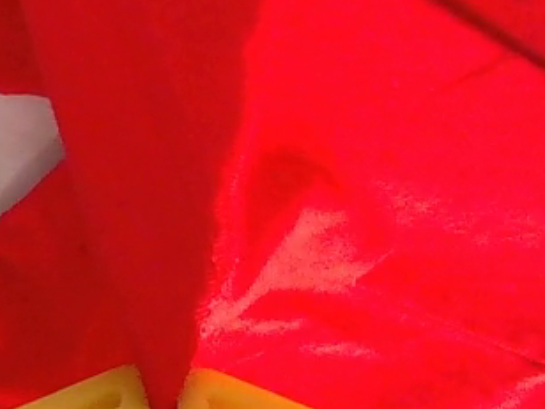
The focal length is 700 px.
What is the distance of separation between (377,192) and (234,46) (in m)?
0.05

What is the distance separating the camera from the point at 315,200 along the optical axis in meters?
0.17

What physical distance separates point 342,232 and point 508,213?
0.05 meters

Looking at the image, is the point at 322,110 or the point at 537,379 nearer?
the point at 322,110

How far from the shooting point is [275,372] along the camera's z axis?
18.5 centimetres

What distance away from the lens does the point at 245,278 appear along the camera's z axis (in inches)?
6.44

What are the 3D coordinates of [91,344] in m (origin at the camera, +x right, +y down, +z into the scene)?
(-0.038, 0.029, 0.144)

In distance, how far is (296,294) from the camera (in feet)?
0.57

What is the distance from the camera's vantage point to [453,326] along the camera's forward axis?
202mm

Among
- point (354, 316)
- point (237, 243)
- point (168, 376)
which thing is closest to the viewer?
point (168, 376)

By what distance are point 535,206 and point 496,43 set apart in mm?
45

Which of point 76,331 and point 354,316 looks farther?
point 354,316

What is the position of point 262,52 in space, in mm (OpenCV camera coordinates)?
(-2, -34, 156)

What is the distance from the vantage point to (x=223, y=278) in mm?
158

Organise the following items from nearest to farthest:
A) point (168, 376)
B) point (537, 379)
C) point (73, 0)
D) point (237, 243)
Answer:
point (168, 376)
point (73, 0)
point (237, 243)
point (537, 379)

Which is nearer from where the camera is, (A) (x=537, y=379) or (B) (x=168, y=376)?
(B) (x=168, y=376)

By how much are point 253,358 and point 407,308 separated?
44 mm

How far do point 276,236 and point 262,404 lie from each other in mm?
83

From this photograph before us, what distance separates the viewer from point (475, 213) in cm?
19.2

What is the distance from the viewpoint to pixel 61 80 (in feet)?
0.42

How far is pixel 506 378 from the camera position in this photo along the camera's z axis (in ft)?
0.70

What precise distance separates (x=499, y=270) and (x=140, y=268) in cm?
11.7

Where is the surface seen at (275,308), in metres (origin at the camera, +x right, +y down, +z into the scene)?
(0.000, 0.025, 0.174)
